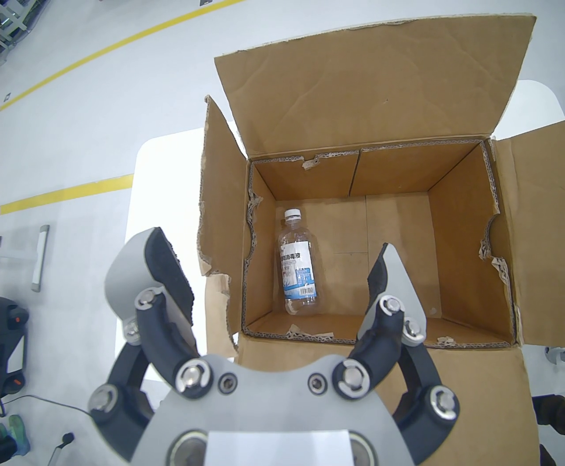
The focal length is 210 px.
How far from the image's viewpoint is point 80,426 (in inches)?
41.88

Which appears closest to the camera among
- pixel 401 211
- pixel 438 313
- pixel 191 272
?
pixel 438 313

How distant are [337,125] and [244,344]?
0.29 metres

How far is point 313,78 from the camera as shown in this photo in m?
0.21

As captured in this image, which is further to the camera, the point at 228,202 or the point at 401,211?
the point at 401,211

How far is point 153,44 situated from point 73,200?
1.37 meters

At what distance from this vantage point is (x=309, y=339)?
0.24 meters

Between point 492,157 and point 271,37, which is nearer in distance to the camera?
point 492,157

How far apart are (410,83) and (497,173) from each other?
151 millimetres

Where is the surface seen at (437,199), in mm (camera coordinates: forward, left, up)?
(353, -279, 60)

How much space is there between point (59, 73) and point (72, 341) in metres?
2.48

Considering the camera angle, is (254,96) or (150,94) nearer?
(254,96)

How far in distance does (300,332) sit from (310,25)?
71.92 inches

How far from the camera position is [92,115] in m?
1.56

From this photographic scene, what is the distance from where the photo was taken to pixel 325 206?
420 mm

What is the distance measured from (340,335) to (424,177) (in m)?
0.28

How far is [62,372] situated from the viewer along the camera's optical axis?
115.4 centimetres

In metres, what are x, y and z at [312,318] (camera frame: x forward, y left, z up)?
(0.334, -0.059, -0.134)

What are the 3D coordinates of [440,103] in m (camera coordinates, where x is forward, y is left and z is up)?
(0.218, -0.182, 0.144)

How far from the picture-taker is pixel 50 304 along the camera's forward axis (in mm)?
1268

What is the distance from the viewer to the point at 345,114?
241mm

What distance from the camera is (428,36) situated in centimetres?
17.4

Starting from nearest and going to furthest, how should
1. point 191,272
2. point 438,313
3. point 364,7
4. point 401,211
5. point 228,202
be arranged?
point 228,202 → point 438,313 → point 401,211 → point 191,272 → point 364,7
